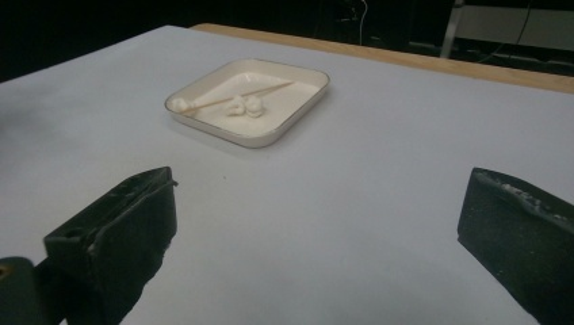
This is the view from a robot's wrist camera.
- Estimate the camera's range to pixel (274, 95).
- 0.353 meters
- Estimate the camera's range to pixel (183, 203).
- 0.233 meters
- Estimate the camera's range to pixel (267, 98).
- 0.351 meters
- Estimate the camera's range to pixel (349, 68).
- 0.400 meters
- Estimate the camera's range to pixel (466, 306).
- 0.159 meters
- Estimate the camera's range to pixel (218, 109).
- 0.340 meters
